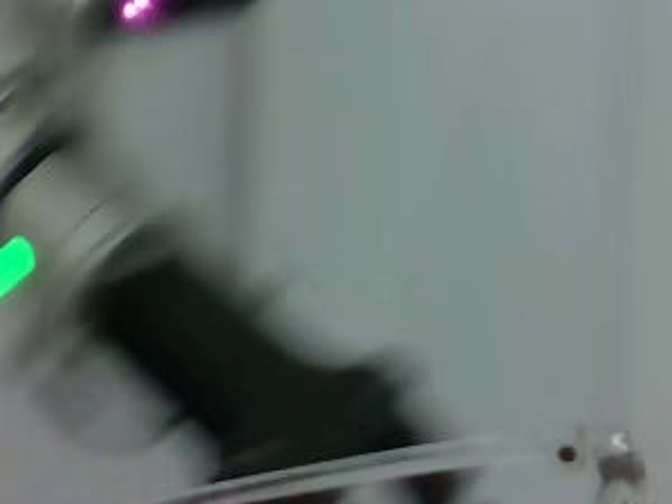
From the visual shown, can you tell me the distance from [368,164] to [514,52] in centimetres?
15.8

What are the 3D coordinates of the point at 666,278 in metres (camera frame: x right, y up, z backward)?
(0.177, -0.014, -0.733)

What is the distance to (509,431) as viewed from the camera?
32.55 inches

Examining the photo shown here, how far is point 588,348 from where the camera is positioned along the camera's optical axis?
2.545 ft

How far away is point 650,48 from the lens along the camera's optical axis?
0.744 meters

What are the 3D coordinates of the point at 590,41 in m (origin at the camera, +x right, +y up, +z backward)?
(0.145, 0.121, -0.778)

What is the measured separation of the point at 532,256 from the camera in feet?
2.664

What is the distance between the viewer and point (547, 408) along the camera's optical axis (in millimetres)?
800

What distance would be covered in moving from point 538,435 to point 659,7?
25.6cm

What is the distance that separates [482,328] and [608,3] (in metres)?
0.213

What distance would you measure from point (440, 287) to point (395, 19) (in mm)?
188

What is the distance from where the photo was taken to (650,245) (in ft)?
2.432

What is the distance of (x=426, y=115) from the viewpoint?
2.932 feet

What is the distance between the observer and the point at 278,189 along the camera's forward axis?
1035mm

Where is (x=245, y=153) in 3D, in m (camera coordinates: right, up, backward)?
(-0.072, 0.079, -1.074)

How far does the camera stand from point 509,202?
0.829 m

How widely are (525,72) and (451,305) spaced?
0.517 ft
